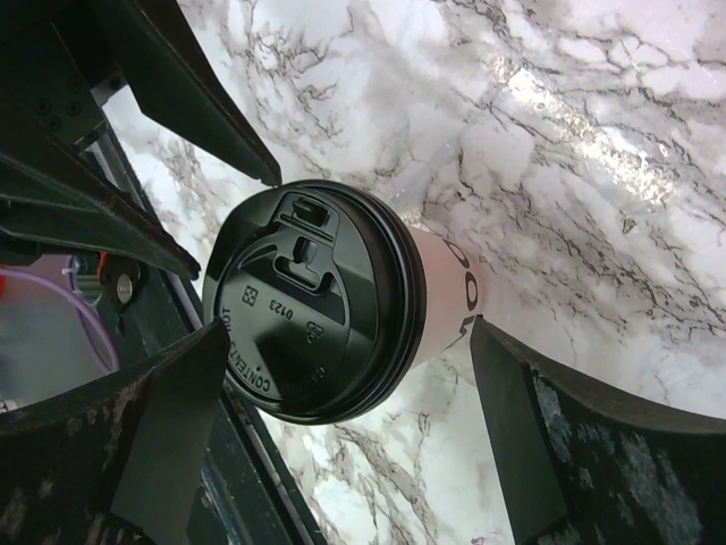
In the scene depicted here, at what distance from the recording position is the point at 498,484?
23.6 centimetres

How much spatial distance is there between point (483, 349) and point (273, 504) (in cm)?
28.1

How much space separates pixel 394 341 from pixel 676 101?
6.45 inches

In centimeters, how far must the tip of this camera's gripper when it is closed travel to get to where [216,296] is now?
5.7

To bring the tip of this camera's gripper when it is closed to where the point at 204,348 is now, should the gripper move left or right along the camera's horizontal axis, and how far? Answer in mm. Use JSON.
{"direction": "left", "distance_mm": 40}

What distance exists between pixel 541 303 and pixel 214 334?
0.521 feet

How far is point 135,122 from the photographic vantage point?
18.14 inches

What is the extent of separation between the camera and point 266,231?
6.20 inches

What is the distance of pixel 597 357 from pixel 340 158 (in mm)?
193

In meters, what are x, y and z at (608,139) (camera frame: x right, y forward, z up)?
(0.112, 0.204, 0.063)

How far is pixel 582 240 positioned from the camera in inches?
8.30

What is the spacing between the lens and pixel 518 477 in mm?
104

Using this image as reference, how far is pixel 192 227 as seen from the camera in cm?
39.9

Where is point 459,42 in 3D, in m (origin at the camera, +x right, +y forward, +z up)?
(0.052, 0.246, 0.129)

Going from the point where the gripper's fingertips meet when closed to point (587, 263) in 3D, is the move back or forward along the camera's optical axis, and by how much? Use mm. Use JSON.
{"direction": "forward", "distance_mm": 61}

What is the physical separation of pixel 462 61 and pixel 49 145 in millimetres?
203

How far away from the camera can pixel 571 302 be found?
8.43 inches

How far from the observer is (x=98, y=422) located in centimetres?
7.7

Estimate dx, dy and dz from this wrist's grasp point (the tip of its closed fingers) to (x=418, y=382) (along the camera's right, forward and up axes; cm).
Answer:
(3.7, 11.5, -4.4)

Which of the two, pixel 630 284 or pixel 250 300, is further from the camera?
pixel 630 284

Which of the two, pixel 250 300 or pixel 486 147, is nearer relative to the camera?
pixel 250 300

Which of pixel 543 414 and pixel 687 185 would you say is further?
pixel 687 185

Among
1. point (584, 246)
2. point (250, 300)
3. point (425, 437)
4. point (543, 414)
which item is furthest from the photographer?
point (425, 437)

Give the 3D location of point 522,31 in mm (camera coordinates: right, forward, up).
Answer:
(80, 226, 125)

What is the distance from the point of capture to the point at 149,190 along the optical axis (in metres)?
0.445

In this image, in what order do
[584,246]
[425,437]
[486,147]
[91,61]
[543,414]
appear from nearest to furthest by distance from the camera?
[543,414] → [91,61] → [584,246] → [486,147] → [425,437]

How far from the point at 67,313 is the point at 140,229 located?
20.42 inches
